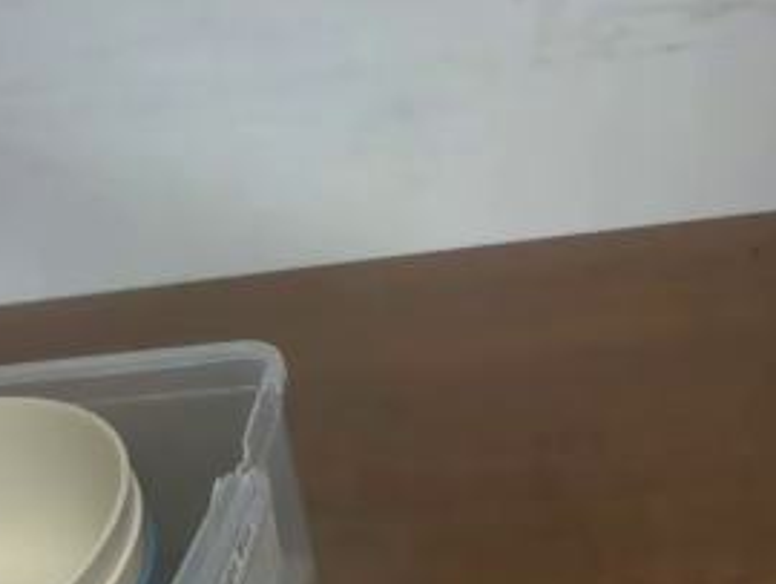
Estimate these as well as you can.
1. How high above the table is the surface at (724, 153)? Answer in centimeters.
4.4
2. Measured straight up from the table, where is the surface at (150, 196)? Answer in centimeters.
6.5
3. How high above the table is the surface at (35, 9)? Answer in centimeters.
19.1
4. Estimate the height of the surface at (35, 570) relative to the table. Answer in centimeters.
3.5
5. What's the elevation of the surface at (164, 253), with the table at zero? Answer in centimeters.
2.3
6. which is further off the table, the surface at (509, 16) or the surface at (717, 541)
surface at (509, 16)
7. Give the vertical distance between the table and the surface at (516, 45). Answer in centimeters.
13.0
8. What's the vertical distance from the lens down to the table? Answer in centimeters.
24.4
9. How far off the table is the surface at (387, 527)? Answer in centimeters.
0.0
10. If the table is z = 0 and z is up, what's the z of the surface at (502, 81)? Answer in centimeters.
10.9
